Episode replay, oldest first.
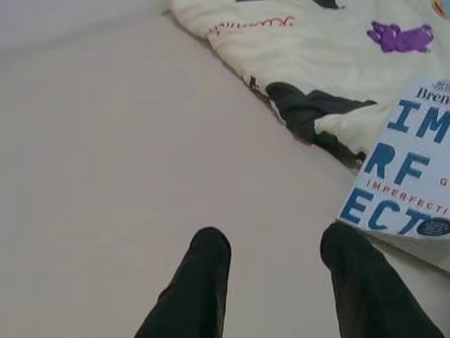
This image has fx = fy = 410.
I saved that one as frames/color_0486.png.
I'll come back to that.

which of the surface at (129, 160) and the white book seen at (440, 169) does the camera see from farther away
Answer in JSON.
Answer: {"value": "surface at (129, 160)"}
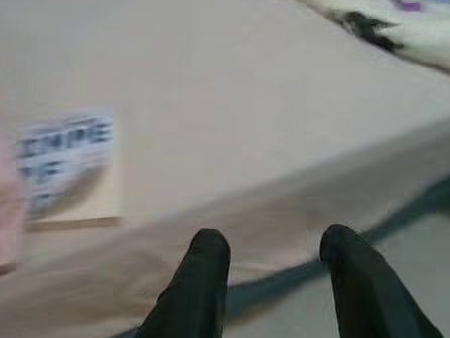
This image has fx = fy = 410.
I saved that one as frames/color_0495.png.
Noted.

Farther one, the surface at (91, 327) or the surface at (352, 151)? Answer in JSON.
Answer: {"value": "surface at (352, 151)"}
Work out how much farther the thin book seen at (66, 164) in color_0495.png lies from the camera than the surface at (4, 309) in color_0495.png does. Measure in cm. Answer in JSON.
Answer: {"value_cm": 13.5}
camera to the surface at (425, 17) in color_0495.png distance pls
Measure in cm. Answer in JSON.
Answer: {"value_cm": 107.6}
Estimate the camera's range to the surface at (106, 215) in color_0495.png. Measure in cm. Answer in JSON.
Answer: {"value_cm": 52.1}
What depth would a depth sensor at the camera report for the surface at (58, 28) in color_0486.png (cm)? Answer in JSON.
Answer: {"value_cm": 90.5}
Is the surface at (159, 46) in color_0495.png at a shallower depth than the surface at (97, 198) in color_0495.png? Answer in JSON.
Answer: {"value": false}
